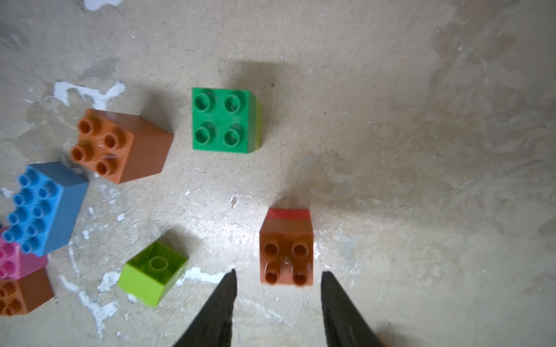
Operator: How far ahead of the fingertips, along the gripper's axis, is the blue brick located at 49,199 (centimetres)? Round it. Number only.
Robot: 6
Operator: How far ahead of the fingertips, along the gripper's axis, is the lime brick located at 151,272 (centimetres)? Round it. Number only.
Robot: 3
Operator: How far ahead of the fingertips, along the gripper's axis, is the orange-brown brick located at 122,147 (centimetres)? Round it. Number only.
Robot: 4
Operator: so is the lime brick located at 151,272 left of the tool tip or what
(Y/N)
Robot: Y.
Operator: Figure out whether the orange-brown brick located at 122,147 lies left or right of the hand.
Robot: left
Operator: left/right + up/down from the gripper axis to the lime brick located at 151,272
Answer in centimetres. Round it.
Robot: left 9, down 3
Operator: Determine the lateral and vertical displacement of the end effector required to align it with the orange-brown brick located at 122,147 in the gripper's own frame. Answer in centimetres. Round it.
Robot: left 9, up 5
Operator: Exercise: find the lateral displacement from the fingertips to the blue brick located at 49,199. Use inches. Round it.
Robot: left 7
